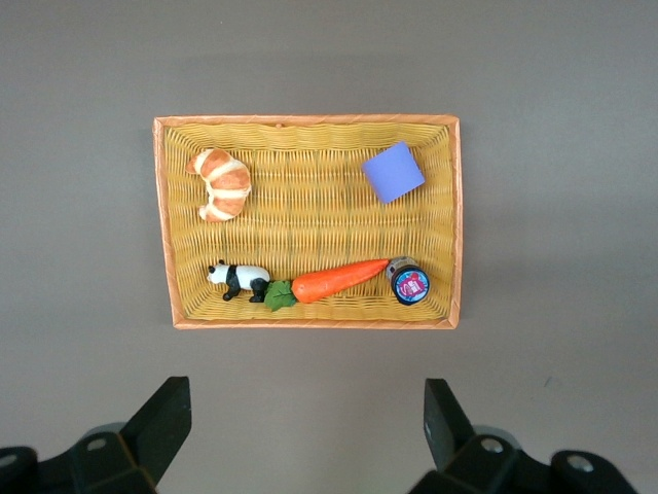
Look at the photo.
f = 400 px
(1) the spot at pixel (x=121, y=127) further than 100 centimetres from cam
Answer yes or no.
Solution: No
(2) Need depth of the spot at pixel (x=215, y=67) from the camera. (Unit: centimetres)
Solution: 55.8 centimetres
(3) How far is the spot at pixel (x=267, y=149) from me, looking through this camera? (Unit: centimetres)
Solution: 56.6 centimetres
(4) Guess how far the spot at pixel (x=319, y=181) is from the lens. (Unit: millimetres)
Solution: 576 millimetres
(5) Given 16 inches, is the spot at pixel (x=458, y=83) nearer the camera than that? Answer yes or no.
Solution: No
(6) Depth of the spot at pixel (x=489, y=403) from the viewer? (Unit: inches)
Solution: 24.6 inches
